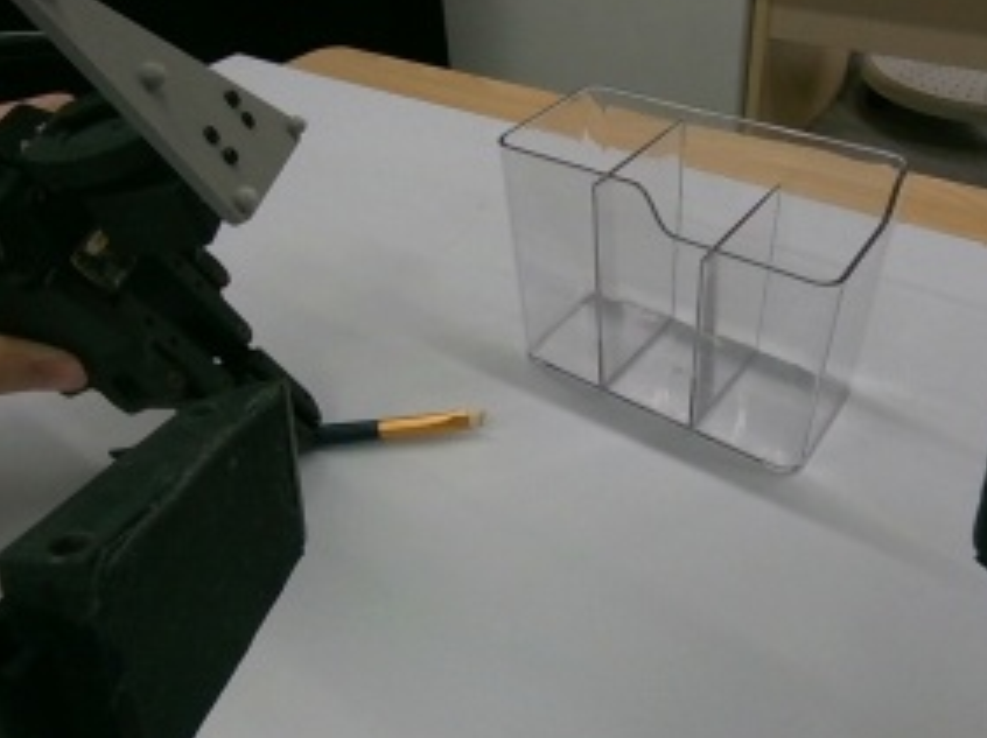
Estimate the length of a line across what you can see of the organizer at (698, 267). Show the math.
Actual span ~ 11.2 cm
Edges: (639, 404), (715, 113)
Span in pixels = sqrt((715 - 639)**2 + (404 - 113)**2) = 301 px
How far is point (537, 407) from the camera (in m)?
0.309
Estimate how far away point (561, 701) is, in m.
0.218
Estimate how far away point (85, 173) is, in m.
0.196
